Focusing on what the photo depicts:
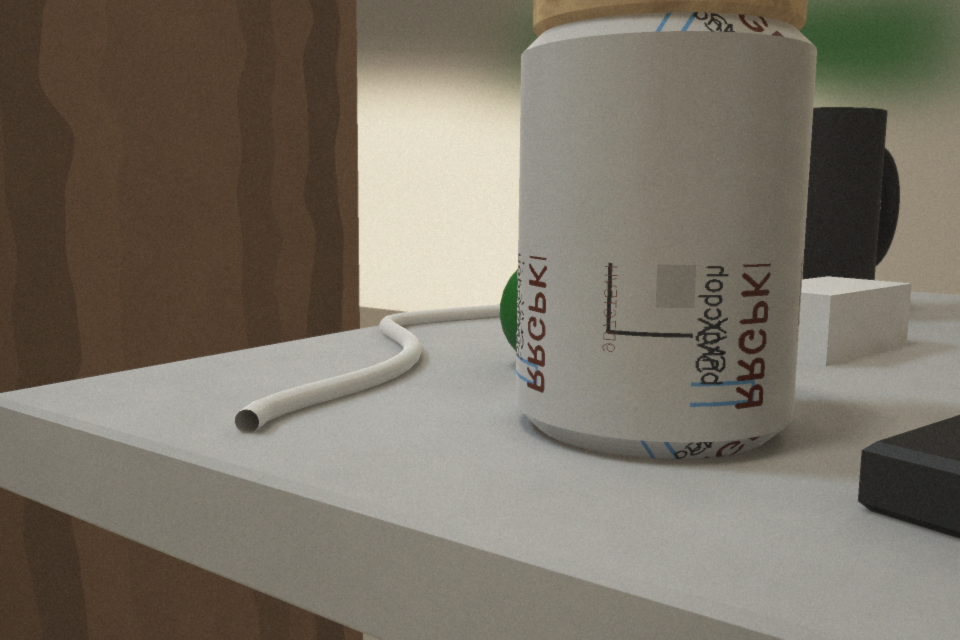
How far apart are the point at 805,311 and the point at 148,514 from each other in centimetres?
24.4

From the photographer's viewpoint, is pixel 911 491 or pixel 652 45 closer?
pixel 911 491

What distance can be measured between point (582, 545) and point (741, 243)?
8.4 cm

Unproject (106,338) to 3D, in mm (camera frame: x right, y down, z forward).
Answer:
(-287, 14, 672)

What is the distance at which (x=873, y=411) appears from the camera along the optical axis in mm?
264

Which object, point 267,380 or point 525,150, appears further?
point 267,380

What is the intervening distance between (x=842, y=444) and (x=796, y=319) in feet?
0.120

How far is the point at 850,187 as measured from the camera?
1.435ft

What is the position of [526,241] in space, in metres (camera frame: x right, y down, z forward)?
(0.012, -0.021, 0.228)

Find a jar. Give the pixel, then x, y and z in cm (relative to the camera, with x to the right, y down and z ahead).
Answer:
[662, 222], at (4.2, -2.2, 20.1)

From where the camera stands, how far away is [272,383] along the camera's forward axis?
0.964 feet

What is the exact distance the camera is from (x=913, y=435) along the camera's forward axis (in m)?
0.184

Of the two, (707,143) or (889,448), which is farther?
(707,143)

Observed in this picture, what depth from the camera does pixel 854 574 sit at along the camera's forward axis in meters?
0.151

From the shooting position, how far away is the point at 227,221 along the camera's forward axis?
0.754 meters

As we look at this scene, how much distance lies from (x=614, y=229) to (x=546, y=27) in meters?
0.058

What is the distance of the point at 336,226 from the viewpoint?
2.830 ft

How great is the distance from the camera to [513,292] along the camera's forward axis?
0.308m
